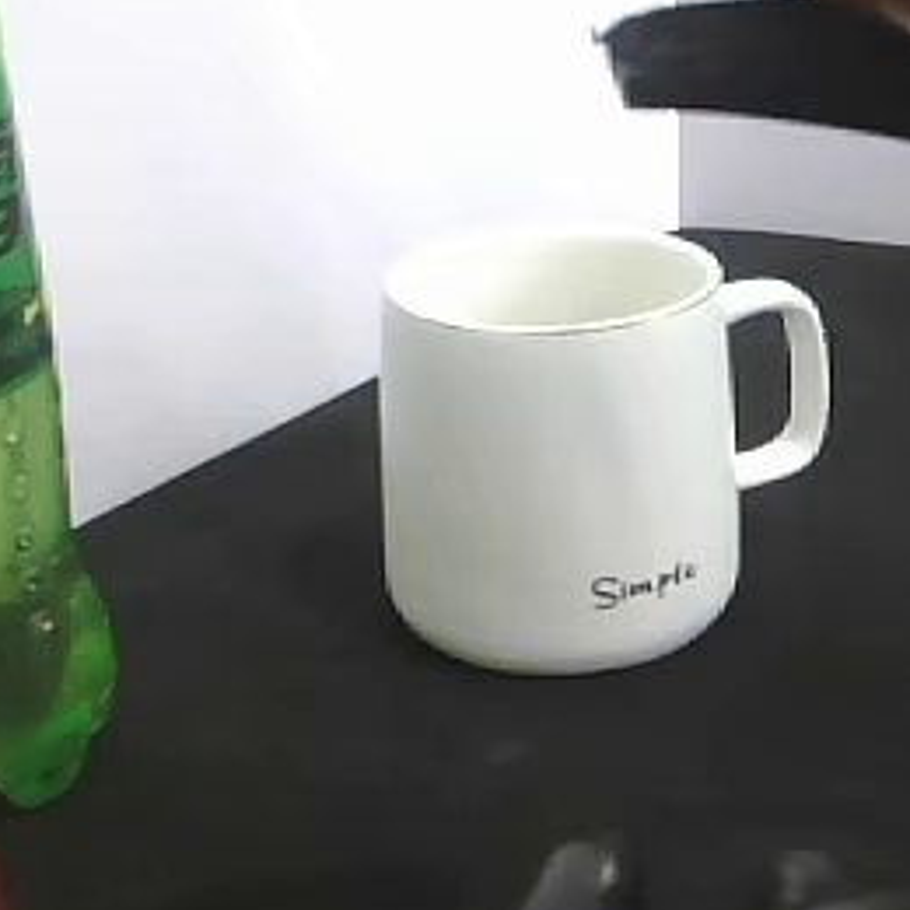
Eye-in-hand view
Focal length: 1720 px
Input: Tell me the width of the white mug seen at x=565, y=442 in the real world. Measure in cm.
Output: About 11.7 centimeters across.
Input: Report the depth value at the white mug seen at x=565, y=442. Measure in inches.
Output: Maybe 14.8 inches.
